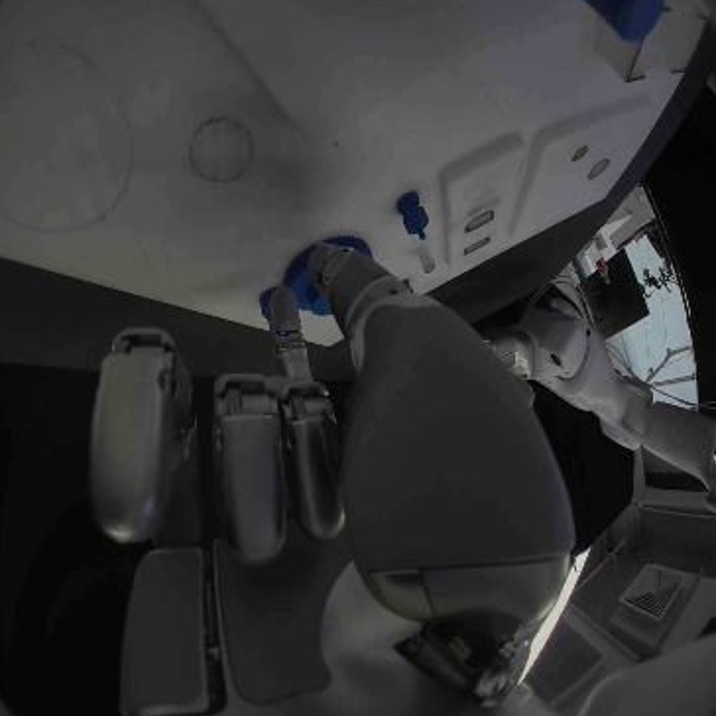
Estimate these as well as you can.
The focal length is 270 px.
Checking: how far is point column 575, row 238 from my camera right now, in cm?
~32.3 cm
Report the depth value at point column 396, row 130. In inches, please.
~3.8 in
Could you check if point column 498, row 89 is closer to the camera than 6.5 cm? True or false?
False
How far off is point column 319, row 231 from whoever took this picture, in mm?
~139 mm
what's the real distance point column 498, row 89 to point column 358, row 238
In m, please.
~0.104 m
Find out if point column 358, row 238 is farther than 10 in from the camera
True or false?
False
